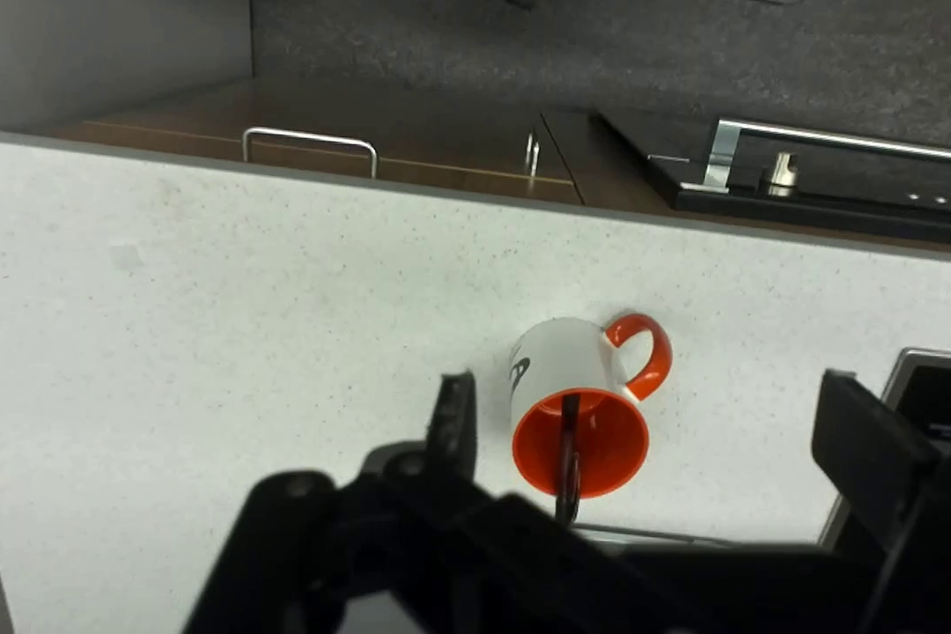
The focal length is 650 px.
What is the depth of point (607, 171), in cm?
66.6
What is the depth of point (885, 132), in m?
1.289
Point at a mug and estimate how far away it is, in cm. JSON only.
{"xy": [564, 364], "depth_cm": 40.5}
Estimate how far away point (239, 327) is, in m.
0.460
